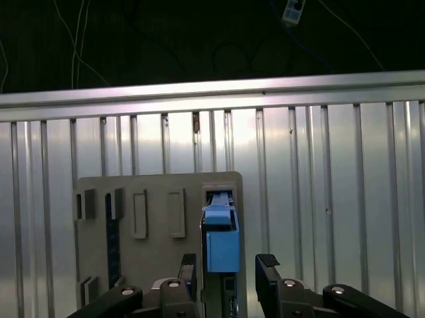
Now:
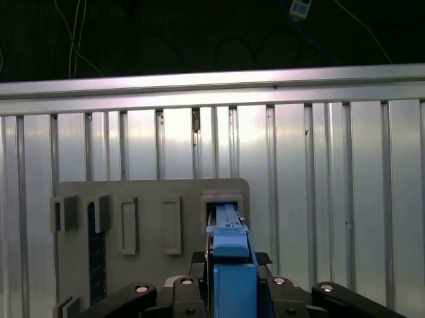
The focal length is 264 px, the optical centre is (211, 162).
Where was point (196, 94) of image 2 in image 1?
[196, 100]
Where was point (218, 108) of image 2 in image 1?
[215, 112]
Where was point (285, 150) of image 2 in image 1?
[273, 147]
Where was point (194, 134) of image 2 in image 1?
[194, 134]
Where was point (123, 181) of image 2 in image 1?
[134, 176]
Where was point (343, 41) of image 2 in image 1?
[334, 45]
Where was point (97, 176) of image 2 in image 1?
[111, 172]
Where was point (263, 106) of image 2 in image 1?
[254, 109]
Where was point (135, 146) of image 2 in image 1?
[143, 146]
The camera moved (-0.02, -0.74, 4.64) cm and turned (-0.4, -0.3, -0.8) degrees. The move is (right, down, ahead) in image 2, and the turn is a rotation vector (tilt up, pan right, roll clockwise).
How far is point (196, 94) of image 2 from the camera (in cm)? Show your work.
In image 1: (196, 100)
Lens distortion: small
Without the rotation = (196, 100) rotated by (0.4, 0.3, 0.8) degrees = (198, 98)
Disparity in y = 98 − 94 = 4 px, too small to triangulate
Depth ≈ 28.5 cm
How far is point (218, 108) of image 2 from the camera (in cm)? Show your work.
In image 1: (215, 112)
Lens distortion: small
Without the rotation = (215, 112) rotated by (0.4, 0.3, 0.8) degrees = (217, 110)
Disparity in y = 110 − 108 = 2 px, too small to triangulate
Depth ≈ 28.4 cm
